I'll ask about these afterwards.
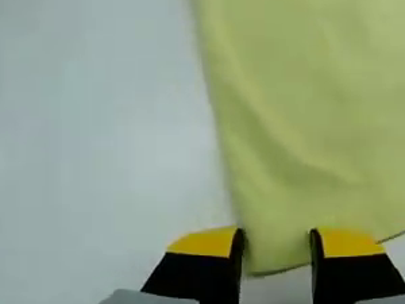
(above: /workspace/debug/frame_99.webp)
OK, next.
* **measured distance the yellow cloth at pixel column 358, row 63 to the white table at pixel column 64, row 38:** 199 millimeters.
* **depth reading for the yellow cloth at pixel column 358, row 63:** 150 millimeters.
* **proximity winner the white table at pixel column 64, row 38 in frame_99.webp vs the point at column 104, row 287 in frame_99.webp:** The point at column 104, row 287 in frame_99.webp.
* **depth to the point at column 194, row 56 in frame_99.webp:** 160 millimeters.
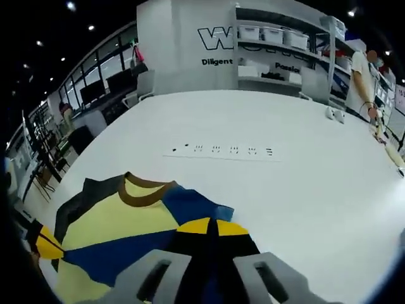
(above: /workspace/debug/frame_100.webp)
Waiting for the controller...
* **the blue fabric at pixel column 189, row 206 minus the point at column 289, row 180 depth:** -31 millimeters.
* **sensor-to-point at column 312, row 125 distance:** 390 millimeters.
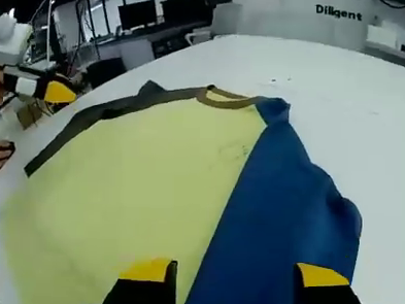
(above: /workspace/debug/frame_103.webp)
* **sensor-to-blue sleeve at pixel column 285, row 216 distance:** 163 millimeters.
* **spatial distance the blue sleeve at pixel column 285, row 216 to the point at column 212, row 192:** 73 millimeters.
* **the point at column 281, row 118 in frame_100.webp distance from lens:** 423 millimeters.
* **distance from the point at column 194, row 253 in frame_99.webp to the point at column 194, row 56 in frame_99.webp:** 110 millimeters.
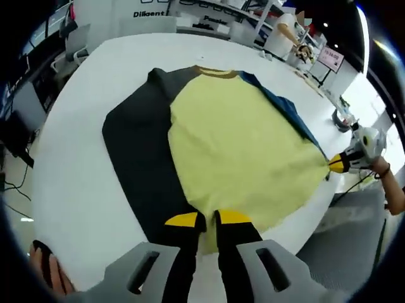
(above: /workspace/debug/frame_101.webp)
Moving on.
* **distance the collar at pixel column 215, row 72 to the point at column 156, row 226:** 384 millimeters.
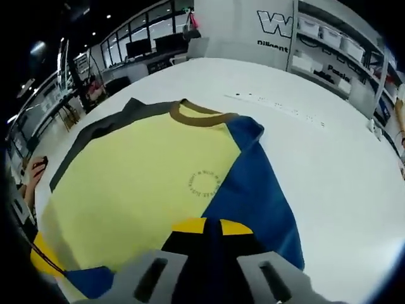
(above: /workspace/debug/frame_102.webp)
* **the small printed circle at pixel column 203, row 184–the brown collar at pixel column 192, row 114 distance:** 141 millimeters.
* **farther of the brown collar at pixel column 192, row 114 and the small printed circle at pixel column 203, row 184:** The brown collar.
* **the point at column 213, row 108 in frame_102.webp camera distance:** 254 millimeters.
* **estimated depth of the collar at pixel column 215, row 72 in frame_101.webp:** 336 millimeters.
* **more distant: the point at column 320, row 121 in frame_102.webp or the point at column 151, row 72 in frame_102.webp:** The point at column 151, row 72 in frame_102.webp.
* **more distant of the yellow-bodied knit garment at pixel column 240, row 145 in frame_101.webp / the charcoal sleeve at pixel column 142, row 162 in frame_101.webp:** The yellow-bodied knit garment.
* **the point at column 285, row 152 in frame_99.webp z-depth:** 139 millimeters.
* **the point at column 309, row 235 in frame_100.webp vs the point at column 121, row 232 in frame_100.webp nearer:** The point at column 309, row 235 in frame_100.webp.
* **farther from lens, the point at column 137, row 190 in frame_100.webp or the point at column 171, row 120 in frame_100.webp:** The point at column 171, row 120 in frame_100.webp.
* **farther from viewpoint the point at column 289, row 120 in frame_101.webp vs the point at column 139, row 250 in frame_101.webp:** The point at column 289, row 120 in frame_101.webp.
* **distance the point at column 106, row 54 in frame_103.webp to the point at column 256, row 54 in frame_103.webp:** 2417 millimeters.
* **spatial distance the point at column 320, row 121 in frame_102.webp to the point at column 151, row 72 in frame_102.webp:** 2097 millimeters.
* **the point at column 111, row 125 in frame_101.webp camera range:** 165 millimeters.
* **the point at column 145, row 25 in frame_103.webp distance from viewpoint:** 2569 millimeters.
